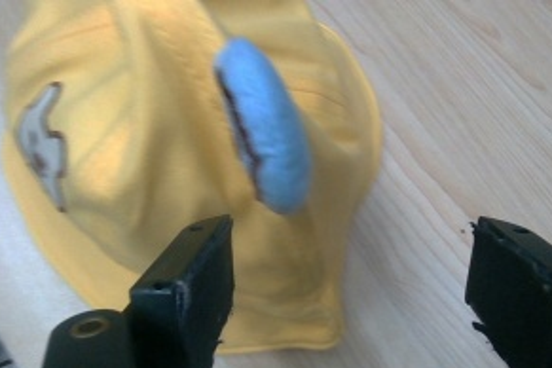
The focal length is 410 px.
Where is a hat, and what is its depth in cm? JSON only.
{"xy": [128, 92], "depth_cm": 12.6}
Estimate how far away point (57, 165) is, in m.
0.135
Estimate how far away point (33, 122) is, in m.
0.145
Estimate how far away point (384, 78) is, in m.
0.267
